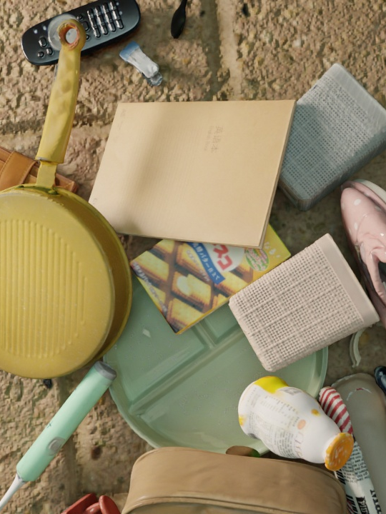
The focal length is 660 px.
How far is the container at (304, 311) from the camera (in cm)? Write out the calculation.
Endpoints: (245, 337), (355, 275)
True span ≈ 11.8 cm
Apparent span = sqrt((355 - 245)^2 + (337 - 275)^2) = 126 px
Depth = focal length * true span / apparent span = 660 * 11.8 / 126 = 61.8 cm
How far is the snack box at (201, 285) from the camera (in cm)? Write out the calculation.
Endpoints: (155, 306), (272, 227)
True span ≈ 14.1 cm
Apparent span = sqrt((272 - 155)^2 + (306 - 227)^2) = 141 px
Depth = focal length * true span / apparent span = 660 * 14.1 / 141 = 66.0 cm
